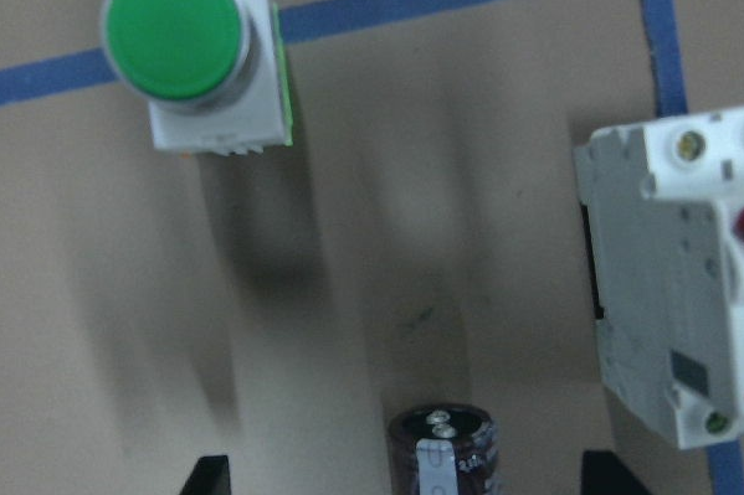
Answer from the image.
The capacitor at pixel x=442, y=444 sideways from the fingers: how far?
0.011 m right

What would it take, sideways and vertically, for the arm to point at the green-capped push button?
0.046 m left; 0.107 m up

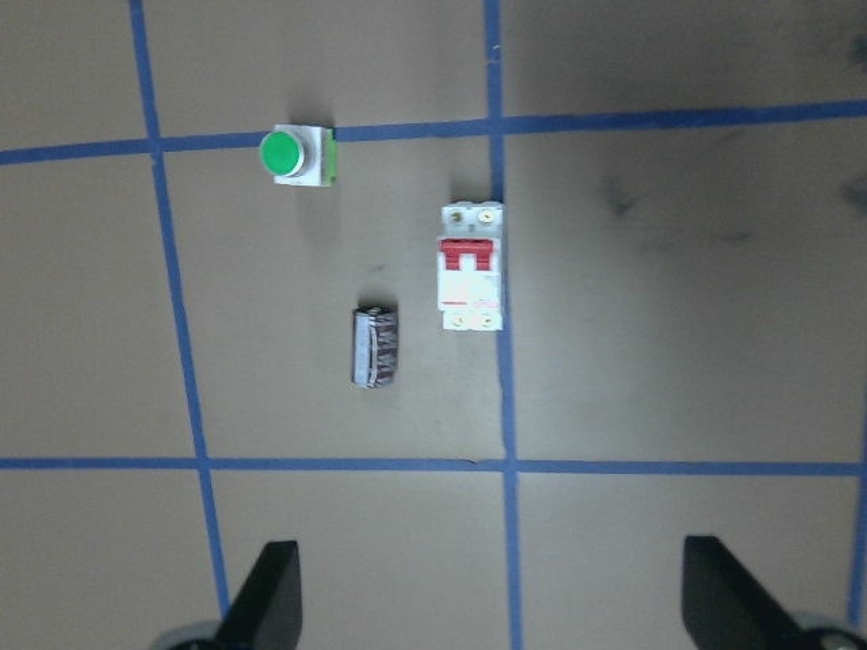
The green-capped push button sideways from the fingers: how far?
0.103 m left

